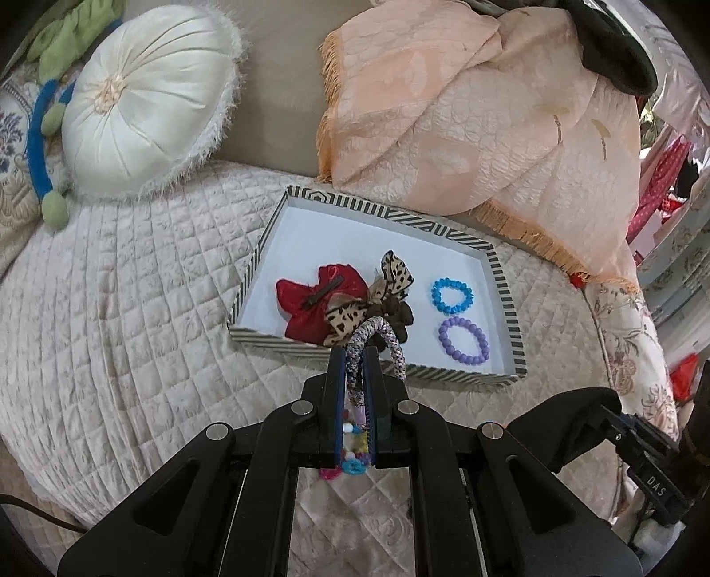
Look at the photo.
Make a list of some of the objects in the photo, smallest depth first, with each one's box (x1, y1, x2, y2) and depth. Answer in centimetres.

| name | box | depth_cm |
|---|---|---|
| leopard print hair bow | [323, 250, 414, 352] | 24.4 |
| red hair bow | [276, 264, 368, 345] | 27.1 |
| brown flower scrunchie | [366, 295, 414, 353] | 27.2 |
| purple beaded bracelet | [439, 316, 490, 365] | 29.3 |
| blue beaded bracelet | [431, 277, 473, 315] | 34.7 |
| white shallow box | [227, 186, 527, 384] | 36.1 |

